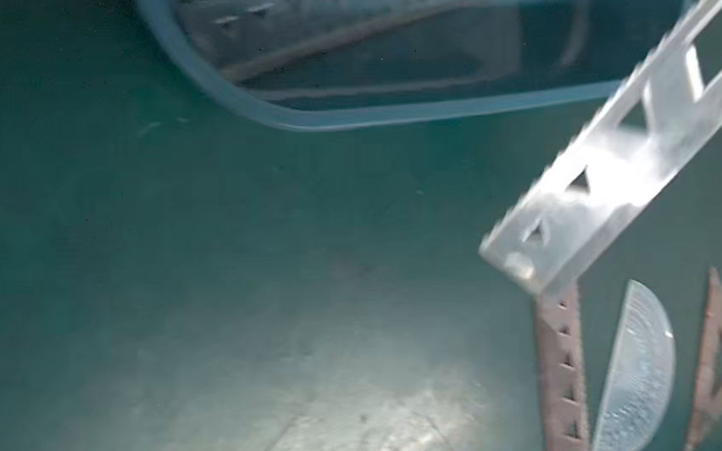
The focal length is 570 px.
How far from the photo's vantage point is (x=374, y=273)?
26.3 cm

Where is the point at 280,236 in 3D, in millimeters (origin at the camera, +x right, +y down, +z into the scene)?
(-31, 4, 247)

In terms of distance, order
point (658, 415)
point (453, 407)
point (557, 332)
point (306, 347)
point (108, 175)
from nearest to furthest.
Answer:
point (108, 175), point (306, 347), point (453, 407), point (557, 332), point (658, 415)

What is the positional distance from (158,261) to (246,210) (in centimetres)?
3.6

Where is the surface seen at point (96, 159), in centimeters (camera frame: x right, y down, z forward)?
(-9.2, -2.2, 22.2)

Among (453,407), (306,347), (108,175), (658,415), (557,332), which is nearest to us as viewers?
(108,175)

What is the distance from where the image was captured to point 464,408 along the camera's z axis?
0.284m

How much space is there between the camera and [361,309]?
0.857ft

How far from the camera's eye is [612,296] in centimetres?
32.2

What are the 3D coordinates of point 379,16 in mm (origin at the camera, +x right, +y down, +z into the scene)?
(10, -89, 258)

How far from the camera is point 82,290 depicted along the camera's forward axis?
22.2 cm

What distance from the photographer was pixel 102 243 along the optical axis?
224 mm

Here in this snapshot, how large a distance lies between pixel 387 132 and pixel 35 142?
0.132 metres

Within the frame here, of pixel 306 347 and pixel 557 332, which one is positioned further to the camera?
pixel 557 332

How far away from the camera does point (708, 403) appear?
36.0 cm

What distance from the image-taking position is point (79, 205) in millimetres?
221

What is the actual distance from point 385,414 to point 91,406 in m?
0.117

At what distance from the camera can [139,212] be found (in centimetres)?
22.8

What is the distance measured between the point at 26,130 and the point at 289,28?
0.099m

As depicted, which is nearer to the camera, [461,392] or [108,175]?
[108,175]

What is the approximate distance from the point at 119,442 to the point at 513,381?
0.180 meters

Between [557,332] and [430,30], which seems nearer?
[430,30]

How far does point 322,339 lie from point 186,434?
6.1 cm
